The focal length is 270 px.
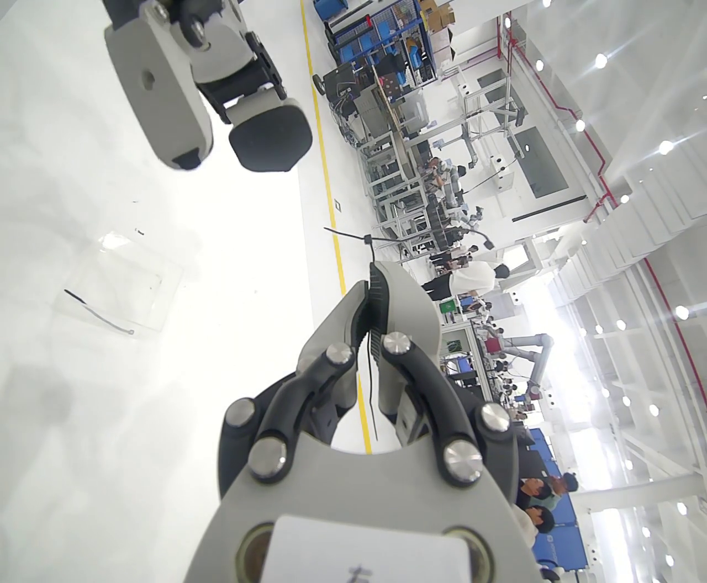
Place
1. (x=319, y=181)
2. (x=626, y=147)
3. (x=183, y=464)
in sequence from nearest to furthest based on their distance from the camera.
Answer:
(x=183, y=464), (x=319, y=181), (x=626, y=147)

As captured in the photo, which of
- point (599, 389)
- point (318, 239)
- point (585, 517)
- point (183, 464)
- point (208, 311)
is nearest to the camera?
point (183, 464)

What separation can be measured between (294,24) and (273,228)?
13.656 feet

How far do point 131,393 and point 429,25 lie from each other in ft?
18.681

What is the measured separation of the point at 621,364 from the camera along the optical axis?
5466 mm

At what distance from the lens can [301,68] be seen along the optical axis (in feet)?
9.960

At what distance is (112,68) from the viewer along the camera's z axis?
13.61 inches

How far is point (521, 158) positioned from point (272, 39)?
584.4 cm

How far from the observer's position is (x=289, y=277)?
0.632m

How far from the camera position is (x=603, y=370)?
5745 millimetres

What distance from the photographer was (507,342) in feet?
9.490

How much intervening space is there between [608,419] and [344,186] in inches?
289.76

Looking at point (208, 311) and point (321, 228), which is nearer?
point (208, 311)

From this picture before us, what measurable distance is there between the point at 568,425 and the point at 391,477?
789.8cm

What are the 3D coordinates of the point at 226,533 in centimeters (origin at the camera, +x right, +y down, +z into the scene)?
(-2.8, 5.1, 4.9)

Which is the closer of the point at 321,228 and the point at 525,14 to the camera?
the point at 321,228

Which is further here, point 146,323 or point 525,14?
point 525,14

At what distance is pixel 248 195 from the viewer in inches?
22.71

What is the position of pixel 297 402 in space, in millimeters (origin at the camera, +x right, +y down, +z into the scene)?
(-17, 32, 69)

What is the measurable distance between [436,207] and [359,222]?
48.41 inches

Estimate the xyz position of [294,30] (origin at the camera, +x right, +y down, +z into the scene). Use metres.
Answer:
(-0.866, -3.213, 3.170)

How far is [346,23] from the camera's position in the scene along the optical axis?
4.344 meters

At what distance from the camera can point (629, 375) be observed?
5.303 meters
